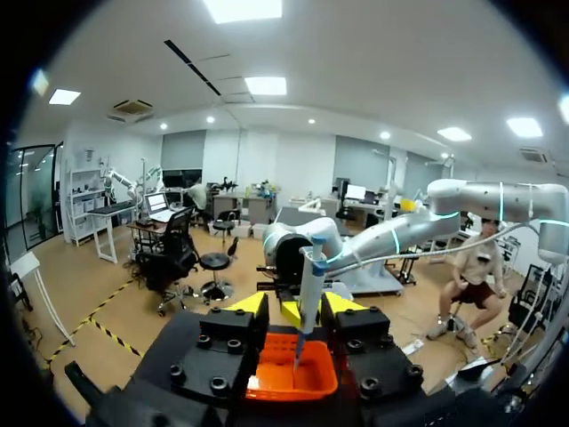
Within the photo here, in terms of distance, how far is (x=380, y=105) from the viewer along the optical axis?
8.313 feet

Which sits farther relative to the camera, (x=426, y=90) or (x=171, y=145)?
(x=171, y=145)

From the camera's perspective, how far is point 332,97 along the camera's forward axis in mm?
2627

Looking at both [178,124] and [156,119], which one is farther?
[178,124]

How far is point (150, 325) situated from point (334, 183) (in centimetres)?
506.4

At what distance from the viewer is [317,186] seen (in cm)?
507.0

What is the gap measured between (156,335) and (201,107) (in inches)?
150.03

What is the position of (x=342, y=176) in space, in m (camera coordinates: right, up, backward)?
(1.393, 1.295, -5.093)

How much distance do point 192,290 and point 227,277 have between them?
20.40 inches

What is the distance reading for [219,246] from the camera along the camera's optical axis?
116.29 inches

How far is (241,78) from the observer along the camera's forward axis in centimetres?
206.5

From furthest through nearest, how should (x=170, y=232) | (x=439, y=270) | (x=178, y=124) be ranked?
(x=178, y=124) → (x=439, y=270) → (x=170, y=232)

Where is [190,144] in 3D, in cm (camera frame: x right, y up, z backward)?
(-308.5, 234.6, -472.7)

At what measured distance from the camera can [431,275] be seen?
2418 mm

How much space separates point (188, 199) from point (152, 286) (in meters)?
3.266

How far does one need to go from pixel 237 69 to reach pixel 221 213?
1961 millimetres

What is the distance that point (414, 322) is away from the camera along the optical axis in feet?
4.648

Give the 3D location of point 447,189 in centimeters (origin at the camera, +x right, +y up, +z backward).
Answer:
(41.4, 9.0, -37.6)

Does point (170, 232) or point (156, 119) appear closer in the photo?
point (170, 232)

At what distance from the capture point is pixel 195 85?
205.2 centimetres

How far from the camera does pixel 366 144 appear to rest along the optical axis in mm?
4884

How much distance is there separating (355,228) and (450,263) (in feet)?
8.841

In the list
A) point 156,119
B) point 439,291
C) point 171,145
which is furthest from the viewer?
point 171,145
